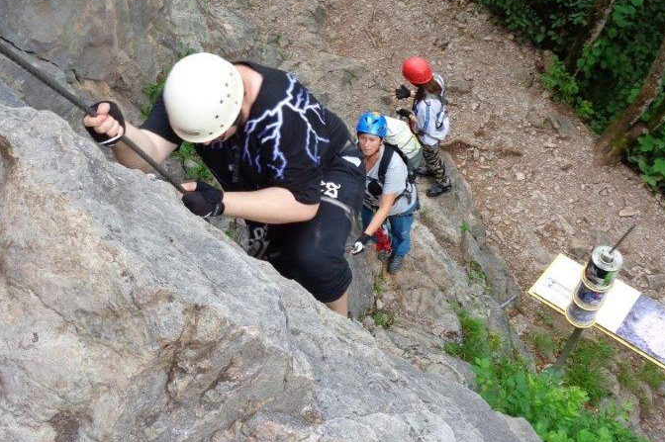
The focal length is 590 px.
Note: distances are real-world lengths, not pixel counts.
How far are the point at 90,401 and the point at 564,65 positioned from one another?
1093 cm

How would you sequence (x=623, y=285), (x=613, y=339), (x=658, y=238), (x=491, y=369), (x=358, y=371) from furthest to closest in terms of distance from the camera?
(x=658, y=238), (x=613, y=339), (x=623, y=285), (x=491, y=369), (x=358, y=371)

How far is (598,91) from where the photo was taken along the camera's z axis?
11177 millimetres

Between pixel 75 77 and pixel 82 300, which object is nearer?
pixel 82 300

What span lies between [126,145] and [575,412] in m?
3.68

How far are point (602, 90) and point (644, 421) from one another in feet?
20.3

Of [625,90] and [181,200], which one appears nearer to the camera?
[181,200]

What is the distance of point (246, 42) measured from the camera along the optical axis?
31.0ft

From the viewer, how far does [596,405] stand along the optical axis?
25.1ft

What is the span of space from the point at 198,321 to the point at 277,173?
1334 millimetres

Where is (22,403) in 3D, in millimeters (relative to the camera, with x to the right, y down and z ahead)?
(-1053, 619, 2048)

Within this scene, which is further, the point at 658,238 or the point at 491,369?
the point at 658,238

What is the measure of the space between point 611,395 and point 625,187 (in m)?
4.20

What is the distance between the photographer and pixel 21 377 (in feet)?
6.76

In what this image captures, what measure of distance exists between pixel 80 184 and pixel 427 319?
4.77m

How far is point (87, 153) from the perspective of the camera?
2432 mm

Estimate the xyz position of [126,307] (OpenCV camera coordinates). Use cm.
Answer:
(-73, 30, 212)

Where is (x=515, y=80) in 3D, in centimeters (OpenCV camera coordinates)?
(347, -267, 1114)

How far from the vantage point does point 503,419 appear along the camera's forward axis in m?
3.83

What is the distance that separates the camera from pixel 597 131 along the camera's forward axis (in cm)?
1102

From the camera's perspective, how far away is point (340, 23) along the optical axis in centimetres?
1118

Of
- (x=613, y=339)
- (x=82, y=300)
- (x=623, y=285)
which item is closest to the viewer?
(x=82, y=300)

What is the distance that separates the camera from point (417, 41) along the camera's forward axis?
1120cm
